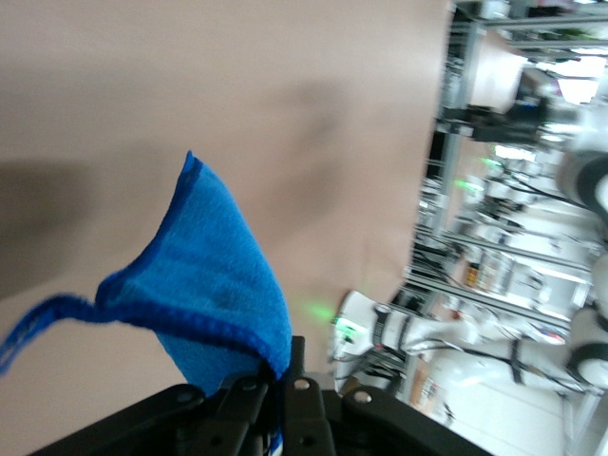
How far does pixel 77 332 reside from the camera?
0.431 meters

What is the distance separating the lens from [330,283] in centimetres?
101.7

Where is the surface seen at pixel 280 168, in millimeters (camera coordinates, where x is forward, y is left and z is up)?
(697, 50, 120)

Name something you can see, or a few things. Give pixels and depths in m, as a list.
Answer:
- towel (214,286): 0.139 m

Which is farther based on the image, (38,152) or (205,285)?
(38,152)

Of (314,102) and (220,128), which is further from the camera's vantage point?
(314,102)

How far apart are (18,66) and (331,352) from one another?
1024 mm

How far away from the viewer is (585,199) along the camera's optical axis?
0.517m

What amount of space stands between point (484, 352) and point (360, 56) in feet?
2.462

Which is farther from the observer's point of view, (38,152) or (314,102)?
(314,102)

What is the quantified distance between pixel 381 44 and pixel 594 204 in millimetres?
644

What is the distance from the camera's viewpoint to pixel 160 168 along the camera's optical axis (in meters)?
0.474

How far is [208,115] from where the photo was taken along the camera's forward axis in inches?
20.49

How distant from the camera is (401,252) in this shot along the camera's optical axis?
1587mm

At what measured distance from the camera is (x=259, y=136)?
0.624 m

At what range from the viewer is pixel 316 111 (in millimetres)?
752

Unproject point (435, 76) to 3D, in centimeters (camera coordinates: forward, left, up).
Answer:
(140.8, -49.5, 59.9)

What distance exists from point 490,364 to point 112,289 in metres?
0.908
